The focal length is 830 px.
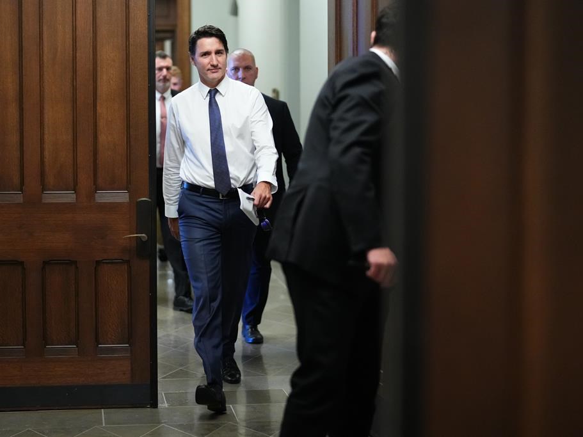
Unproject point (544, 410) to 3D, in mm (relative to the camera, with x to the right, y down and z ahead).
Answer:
(273, 207, 890)

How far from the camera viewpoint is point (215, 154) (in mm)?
3770

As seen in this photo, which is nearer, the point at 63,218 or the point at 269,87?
the point at 63,218

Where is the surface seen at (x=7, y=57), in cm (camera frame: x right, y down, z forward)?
(-125, -71, 364)

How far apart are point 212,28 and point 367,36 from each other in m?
1.06

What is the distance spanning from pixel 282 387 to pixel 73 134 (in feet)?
5.38

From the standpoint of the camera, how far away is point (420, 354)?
86cm

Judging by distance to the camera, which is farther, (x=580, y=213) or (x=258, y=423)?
(x=258, y=423)

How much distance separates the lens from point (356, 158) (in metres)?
2.10

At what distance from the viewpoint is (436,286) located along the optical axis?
86cm

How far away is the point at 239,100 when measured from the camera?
12.8 feet

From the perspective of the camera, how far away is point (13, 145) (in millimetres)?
3680

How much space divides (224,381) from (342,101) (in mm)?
2520

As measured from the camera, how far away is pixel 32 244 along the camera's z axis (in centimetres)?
370

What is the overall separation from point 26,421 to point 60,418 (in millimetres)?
143

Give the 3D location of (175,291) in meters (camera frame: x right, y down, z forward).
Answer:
(-0.89, 0.56, 6.40)

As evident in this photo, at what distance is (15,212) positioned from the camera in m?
3.69

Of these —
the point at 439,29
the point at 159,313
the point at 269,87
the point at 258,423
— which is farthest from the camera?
the point at 269,87

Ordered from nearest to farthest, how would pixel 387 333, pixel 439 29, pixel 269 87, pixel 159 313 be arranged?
pixel 439 29 → pixel 387 333 → pixel 159 313 → pixel 269 87

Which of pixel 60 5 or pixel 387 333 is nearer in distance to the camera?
pixel 387 333

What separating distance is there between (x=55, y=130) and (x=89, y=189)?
30cm

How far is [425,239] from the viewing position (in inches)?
33.6

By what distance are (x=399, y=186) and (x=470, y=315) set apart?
156 mm
